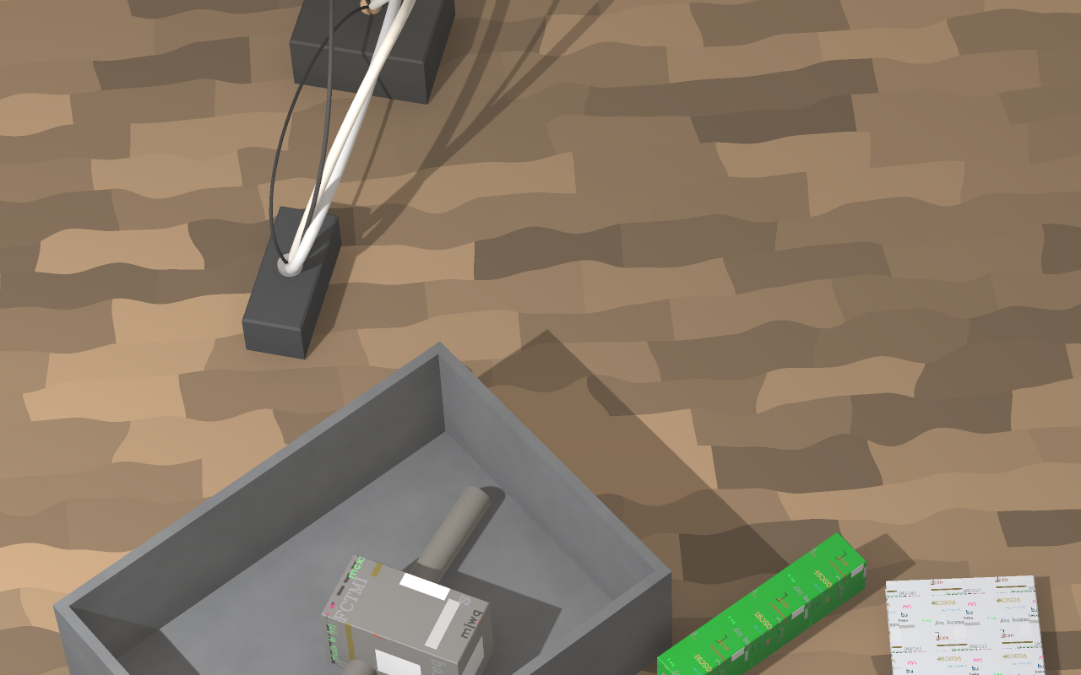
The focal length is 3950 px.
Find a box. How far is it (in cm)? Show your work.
Position in the image: (404, 623)
Edges: (326, 603), (487, 661)
Size in pixels = sqrt((487 - 326)**2 + (661 - 603)**2) = 171 px
Real size ~ 14.3 cm
Distance from the camera = focal length * real size / size in pixels = 3950 * 14.3 / 171 = 330.3 cm
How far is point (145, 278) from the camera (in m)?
3.522
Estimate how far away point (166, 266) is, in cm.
352.9
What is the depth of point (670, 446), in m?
3.401
